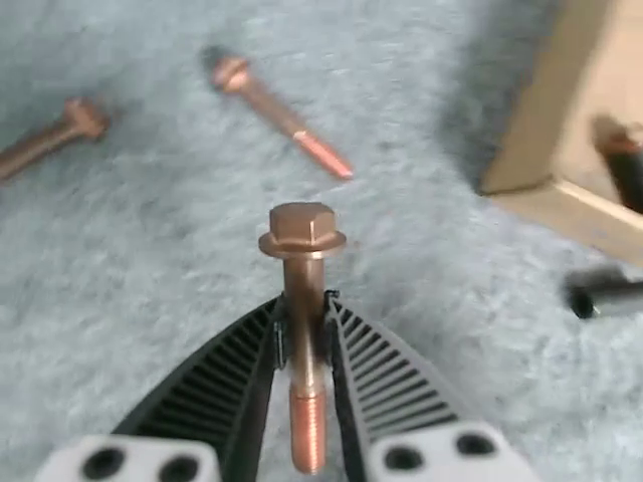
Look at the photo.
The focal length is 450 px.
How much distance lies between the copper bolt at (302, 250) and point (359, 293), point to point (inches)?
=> About 4.3 inches apart.
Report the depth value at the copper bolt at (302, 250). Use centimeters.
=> Estimated at 11.1 centimeters.
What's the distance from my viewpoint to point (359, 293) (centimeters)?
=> Approximately 21.7 centimeters.
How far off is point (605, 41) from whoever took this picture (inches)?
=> Close to 7.0 inches.
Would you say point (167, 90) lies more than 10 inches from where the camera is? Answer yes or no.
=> no
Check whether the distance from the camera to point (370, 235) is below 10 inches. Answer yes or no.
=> yes
